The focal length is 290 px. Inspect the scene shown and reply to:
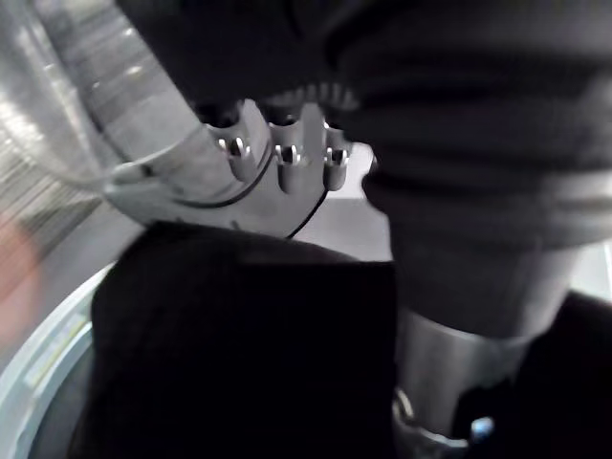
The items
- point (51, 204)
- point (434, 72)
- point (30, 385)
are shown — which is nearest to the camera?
point (434, 72)

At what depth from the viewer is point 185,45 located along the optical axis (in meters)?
0.070

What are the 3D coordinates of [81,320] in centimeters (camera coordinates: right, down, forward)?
(-30.6, 11.1, 37.9)

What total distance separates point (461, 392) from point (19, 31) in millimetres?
410

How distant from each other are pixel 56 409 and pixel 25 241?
1.144ft

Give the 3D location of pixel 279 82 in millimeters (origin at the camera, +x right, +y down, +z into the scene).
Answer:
(-9, -38, 71)

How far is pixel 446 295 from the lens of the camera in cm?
6.3

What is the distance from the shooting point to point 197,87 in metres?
0.083

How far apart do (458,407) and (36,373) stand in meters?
0.481

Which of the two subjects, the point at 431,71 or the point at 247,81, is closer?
the point at 431,71

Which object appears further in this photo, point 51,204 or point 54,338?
point 51,204

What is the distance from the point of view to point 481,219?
5.2cm

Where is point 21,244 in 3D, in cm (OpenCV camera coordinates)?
(-52.2, 1.4, 51.0)

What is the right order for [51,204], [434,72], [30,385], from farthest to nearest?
[51,204] → [30,385] → [434,72]

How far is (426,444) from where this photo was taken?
0.259 ft

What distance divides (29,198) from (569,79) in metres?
0.728

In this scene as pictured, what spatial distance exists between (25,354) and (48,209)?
29.7 centimetres

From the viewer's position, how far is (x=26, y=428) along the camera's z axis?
0.306m

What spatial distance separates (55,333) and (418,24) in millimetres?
510

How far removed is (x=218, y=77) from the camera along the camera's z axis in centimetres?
7.7

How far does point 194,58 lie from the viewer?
0.073m

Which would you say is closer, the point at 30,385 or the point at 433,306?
the point at 433,306

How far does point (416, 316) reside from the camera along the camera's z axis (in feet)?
0.232
